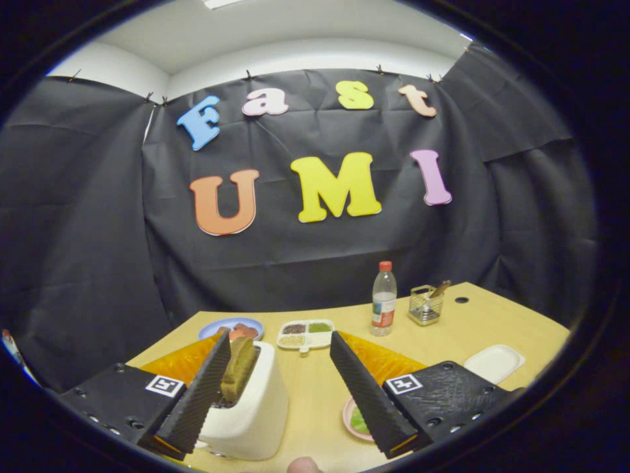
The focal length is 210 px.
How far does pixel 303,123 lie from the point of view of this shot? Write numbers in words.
eighty-six centimetres
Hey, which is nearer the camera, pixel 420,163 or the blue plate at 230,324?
the blue plate at 230,324
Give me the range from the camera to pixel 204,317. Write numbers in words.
sixty-seven centimetres
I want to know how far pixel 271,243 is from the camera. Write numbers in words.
eighty-six centimetres
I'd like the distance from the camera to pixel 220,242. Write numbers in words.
eighty-three centimetres
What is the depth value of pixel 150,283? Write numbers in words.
seventy-one centimetres
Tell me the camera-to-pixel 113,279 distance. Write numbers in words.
fifty-two centimetres
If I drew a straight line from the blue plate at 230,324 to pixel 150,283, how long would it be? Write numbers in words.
forty-eight centimetres
